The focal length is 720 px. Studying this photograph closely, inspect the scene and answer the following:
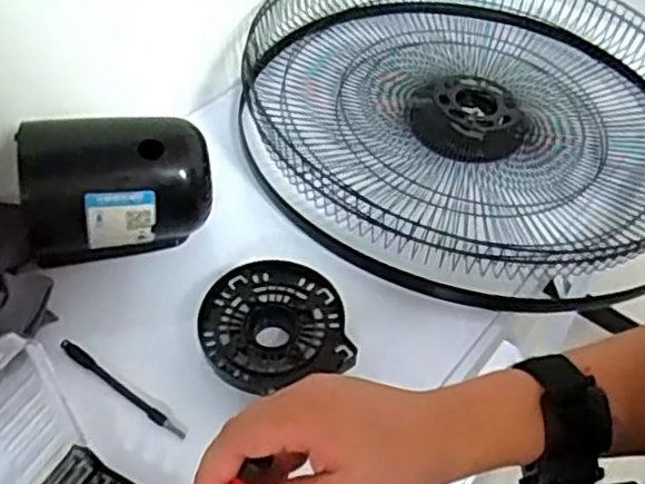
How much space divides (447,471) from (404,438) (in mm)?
30

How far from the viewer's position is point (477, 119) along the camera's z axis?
0.76m

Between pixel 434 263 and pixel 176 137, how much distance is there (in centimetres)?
24.6

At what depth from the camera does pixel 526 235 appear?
699 mm

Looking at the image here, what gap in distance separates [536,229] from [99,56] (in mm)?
1093

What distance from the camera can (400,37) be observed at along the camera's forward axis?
2.819 feet

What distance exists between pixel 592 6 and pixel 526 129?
265 mm

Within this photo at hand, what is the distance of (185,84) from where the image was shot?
1.53 meters

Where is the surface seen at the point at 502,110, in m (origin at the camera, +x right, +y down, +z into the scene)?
(0.194, -0.142, 0.770)

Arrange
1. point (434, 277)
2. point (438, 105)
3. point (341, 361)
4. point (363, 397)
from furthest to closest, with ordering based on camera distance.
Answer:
point (438, 105)
point (434, 277)
point (341, 361)
point (363, 397)

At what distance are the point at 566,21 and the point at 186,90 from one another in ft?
2.87

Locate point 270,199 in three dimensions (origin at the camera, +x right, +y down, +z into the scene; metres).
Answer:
(-0.049, -0.041, 0.696)

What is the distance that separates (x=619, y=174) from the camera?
2.438 feet

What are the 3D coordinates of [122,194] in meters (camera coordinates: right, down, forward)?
(-0.157, -0.038, 0.576)

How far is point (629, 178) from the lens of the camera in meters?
0.74

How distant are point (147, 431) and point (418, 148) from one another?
38.9cm

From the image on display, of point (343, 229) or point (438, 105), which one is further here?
point (438, 105)

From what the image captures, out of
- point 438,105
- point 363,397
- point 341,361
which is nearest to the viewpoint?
point 363,397

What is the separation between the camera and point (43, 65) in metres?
1.48

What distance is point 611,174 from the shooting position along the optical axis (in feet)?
2.44

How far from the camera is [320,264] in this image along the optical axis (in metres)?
0.66

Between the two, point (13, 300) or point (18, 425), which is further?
point (13, 300)

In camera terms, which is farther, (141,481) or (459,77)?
(459,77)
